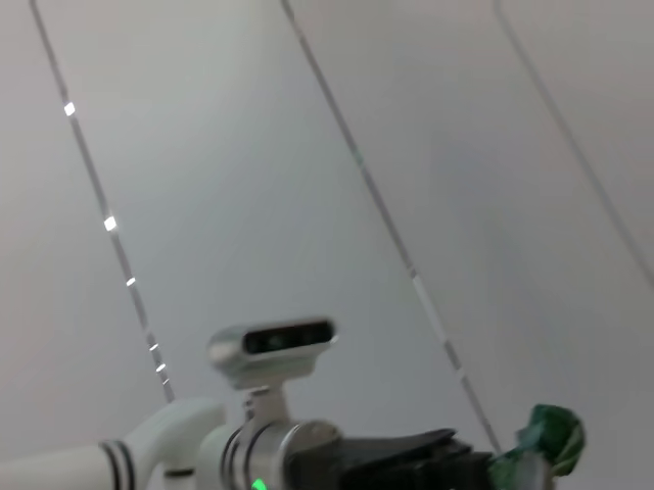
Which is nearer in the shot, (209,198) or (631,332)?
(631,332)

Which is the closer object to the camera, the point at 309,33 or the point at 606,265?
the point at 606,265

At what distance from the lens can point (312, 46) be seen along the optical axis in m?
1.085

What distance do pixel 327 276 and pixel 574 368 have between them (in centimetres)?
36.4

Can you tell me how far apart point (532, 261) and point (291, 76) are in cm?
49.9

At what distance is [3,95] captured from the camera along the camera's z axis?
887 millimetres

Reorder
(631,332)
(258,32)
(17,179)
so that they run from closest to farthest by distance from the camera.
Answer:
(631,332) → (17,179) → (258,32)

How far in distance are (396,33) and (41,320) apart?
616 millimetres

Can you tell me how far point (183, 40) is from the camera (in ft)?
3.235

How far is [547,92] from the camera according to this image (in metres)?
0.734

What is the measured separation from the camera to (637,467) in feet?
2.305

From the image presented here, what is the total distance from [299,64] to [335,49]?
6.4 cm

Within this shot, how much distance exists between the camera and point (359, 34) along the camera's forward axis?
0.956 m

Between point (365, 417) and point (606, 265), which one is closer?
point (606, 265)

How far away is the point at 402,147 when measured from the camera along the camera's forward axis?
94.0 centimetres

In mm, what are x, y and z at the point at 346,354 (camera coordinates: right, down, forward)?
(19, 158, 901)

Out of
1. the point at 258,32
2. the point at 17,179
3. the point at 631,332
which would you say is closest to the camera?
the point at 631,332

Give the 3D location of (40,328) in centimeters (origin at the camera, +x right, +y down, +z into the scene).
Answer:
(-37.4, 10.4, 79.6)

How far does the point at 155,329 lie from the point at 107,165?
24.9 centimetres

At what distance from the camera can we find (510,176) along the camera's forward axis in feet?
2.543

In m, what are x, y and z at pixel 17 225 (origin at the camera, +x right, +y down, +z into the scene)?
(-0.421, -0.028, 0.832)

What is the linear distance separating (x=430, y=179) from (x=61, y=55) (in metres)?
0.575

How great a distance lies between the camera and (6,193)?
84.2cm
